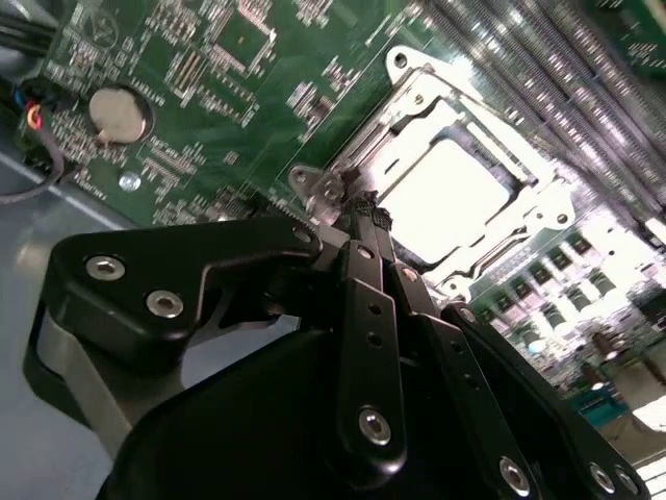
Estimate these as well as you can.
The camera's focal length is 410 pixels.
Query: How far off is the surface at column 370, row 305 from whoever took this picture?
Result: I'd estimate 9.5cm.
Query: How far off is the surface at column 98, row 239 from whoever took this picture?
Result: I'd estimate 7.8cm.
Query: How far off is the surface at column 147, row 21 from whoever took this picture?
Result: I'd estimate 13.7cm.
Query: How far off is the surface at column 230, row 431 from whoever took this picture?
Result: I'd estimate 6.1cm.
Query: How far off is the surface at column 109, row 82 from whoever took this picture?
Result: I'd estimate 14.7cm.
